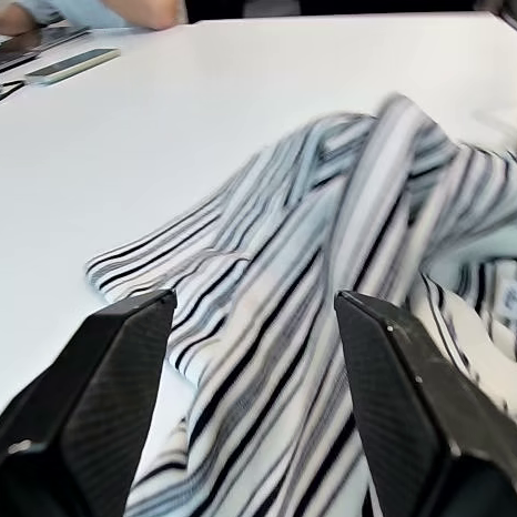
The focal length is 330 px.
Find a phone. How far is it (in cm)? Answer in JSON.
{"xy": [69, 67], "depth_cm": 54.9}
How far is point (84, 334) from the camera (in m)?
0.068
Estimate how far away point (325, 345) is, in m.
0.149
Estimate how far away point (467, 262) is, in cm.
17.0
